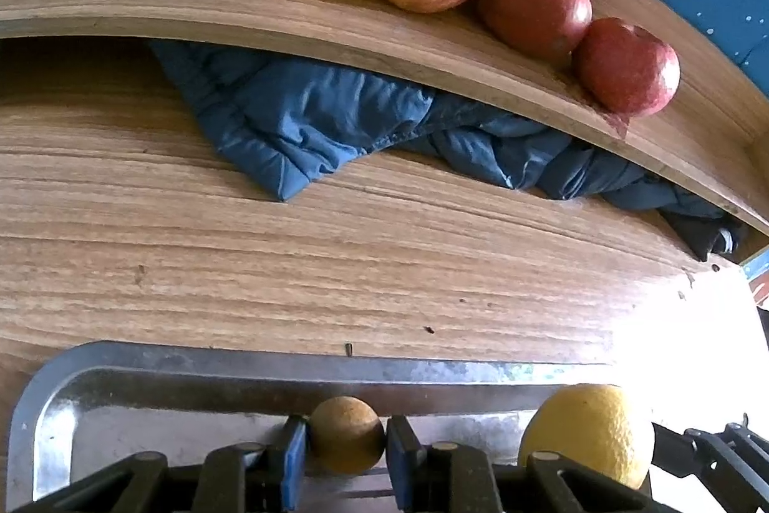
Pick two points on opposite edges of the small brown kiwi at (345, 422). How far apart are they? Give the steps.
True size: about 2.5 cm
Opposite edges: (345, 395), (346, 474)
Size in the image = sqrt((346 - 345)^2 + (474 - 395)^2) = 79 px
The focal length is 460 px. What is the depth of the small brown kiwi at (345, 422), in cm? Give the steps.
Distance = focal length * true size / size in the image = 460 * 2.5 / 79 = 14.6 cm
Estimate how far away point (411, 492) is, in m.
0.10
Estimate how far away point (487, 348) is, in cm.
21.4
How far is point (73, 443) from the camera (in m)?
0.14
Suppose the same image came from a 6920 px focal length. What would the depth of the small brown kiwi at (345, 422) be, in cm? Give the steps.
Distance = focal length * true size / size in the image = 6920 * 2.5 / 79 = 219.0 cm
